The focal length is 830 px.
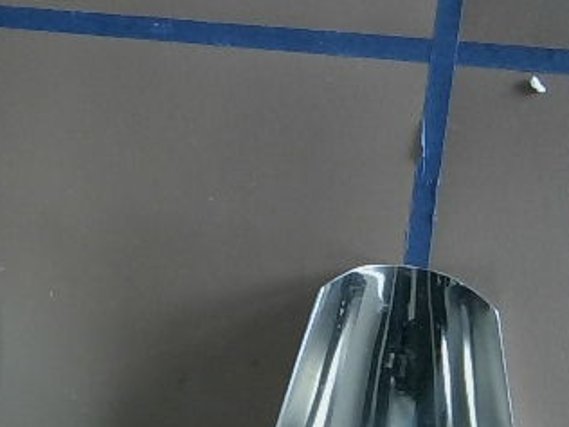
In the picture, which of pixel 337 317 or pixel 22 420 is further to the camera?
pixel 22 420

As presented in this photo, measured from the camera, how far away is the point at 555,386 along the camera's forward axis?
339 millimetres

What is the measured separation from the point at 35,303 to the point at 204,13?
148 millimetres

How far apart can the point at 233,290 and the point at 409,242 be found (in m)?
0.077

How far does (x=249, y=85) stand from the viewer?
359 millimetres

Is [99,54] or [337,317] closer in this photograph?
[337,317]

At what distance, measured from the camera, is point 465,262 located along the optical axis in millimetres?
345

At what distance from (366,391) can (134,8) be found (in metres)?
0.192

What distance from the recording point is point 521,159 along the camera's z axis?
0.344 metres

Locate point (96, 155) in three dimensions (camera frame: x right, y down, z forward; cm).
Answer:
(-8.3, -2.5, 36.6)

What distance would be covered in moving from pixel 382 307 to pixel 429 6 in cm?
12.6

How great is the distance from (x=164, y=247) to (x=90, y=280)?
3.6 cm

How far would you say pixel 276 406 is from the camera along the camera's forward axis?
0.352 m

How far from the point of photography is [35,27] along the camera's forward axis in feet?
1.218

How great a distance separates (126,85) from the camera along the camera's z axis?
0.365 metres

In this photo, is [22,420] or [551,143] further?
[22,420]

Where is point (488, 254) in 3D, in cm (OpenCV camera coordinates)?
(8.4, 1.7, 34.4)

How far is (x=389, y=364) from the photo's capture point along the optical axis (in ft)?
1.068

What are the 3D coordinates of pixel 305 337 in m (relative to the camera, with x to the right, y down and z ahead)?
(0.008, 0.049, 0.326)

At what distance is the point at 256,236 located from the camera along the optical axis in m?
0.356

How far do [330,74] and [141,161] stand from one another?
8.9 centimetres
